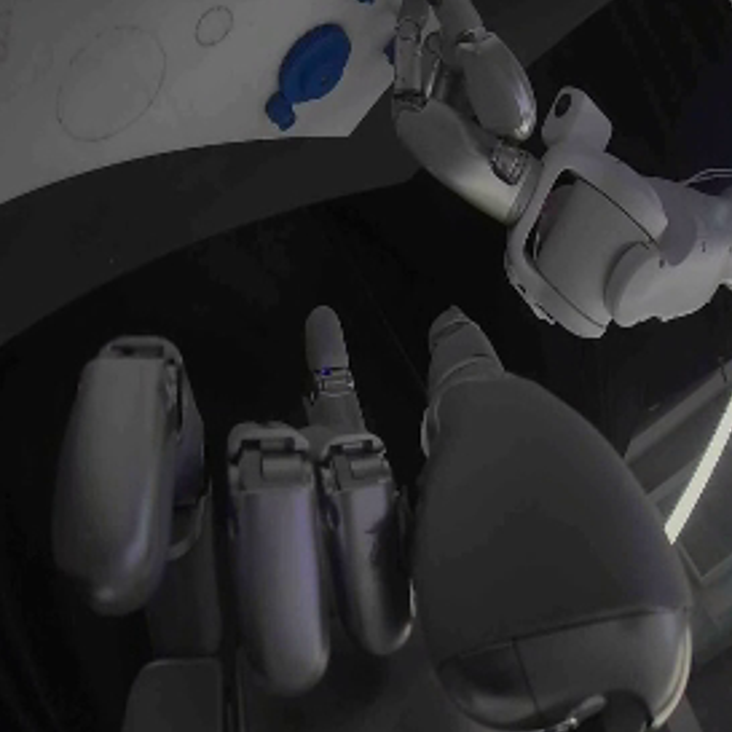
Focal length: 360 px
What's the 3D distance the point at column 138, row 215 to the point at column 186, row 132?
3.0 in

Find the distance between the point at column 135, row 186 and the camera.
9.1 in

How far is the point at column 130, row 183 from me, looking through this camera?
8.8 in

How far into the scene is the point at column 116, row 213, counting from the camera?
9.2 in

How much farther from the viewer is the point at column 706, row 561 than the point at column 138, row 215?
45.6 in

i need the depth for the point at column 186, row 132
8.8 in

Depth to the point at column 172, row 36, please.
6.0 in

